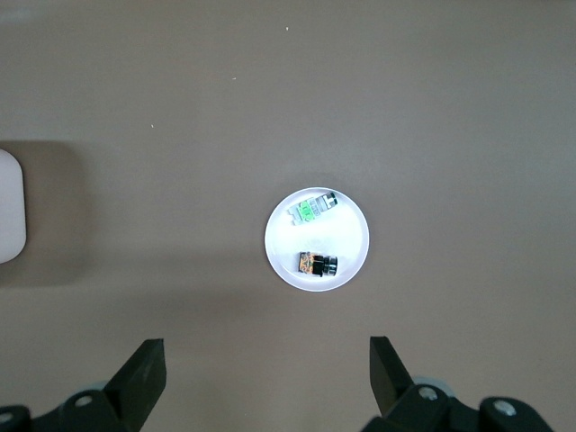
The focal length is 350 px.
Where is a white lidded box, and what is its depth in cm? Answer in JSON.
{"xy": [10, 206], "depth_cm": 56.0}
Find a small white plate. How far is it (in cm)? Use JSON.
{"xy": [347, 239], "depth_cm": 62.9}
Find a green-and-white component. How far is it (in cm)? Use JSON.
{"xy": [313, 208], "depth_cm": 59.8}
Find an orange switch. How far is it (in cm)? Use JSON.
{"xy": [317, 265], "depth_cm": 60.7}
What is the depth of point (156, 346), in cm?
14.1
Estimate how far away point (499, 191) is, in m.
0.637
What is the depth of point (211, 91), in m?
0.612
